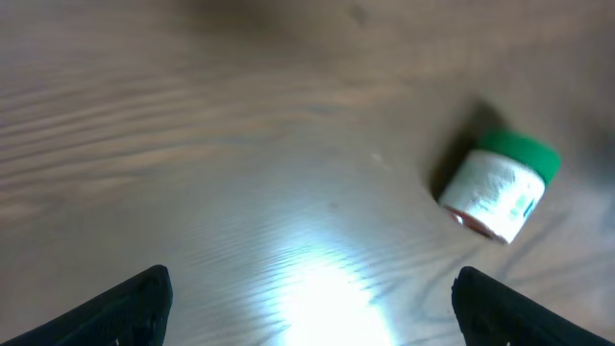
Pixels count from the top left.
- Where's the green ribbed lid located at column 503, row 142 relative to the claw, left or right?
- right
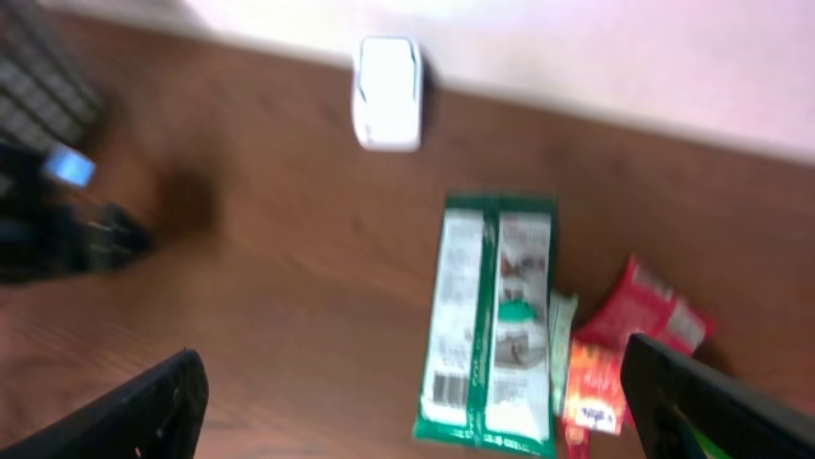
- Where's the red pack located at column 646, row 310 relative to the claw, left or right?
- right
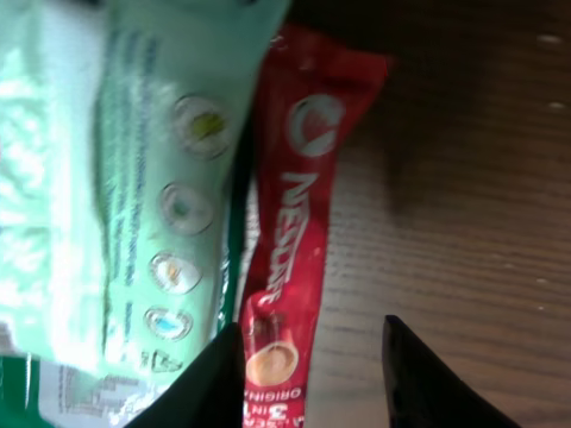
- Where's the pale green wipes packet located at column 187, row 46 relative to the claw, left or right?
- left
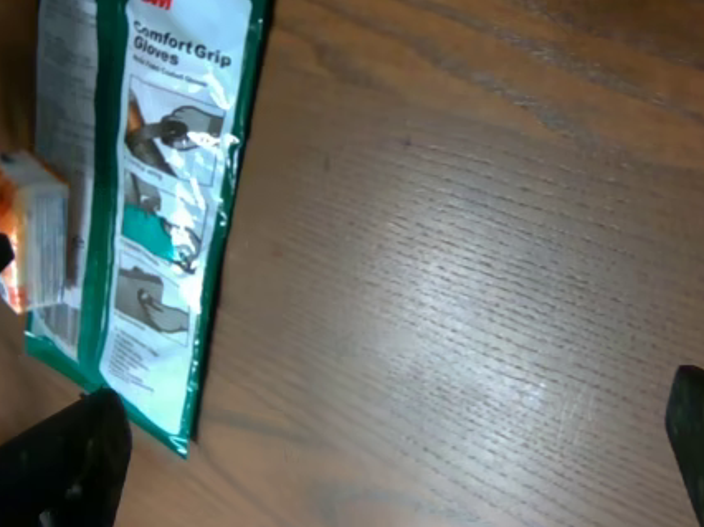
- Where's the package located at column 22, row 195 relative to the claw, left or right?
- left
